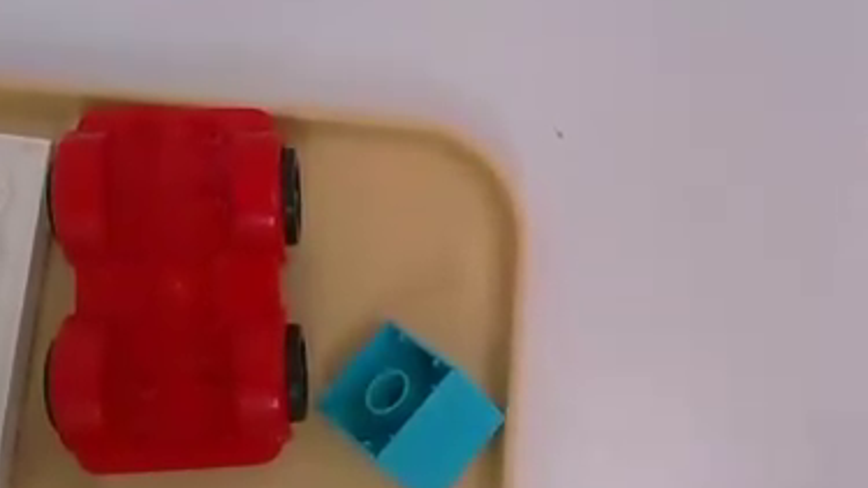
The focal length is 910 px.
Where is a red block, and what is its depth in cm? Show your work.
Position in the image: (177, 364)
Endpoints: (177, 109), (177, 468)
Size in the image = 468 − 109 = 359 px
Actual size ≈ 9.5 cm
Depth = focal length × actual size ÷ size in the image = 910 × 9.5 ÷ 359 = 24.1 cm
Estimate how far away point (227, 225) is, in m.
0.234
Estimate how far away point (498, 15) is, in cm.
28.4
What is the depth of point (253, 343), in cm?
23.1
